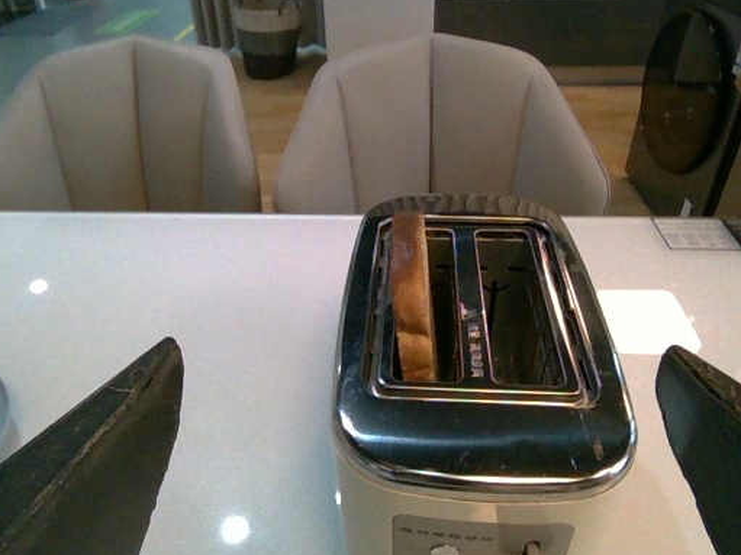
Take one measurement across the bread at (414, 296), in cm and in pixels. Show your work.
Physical size ≈ 1.9 cm
Endpoints: (393, 298), (429, 295)
Size in pixels = √((429 − 393)² + (298 − 295)²) = 36 px
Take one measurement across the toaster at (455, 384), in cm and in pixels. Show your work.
Physical size ≈ 14.4 cm
Endpoints: (335, 384), (624, 384)
Size in pixels = 624 − 335 = 289 px
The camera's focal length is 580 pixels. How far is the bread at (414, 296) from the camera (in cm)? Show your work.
Distance = focal length × physical size ÷ size in pixels = 580 × 1.9 ÷ 36 = 30.6 cm
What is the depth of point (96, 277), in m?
0.684
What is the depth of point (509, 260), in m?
0.413
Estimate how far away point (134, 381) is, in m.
0.085
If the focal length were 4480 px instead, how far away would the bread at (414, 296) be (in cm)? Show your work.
Distance = focal length × physical size ÷ size in pixels = 4480 × 1.9 ÷ 36 = 236.4 cm
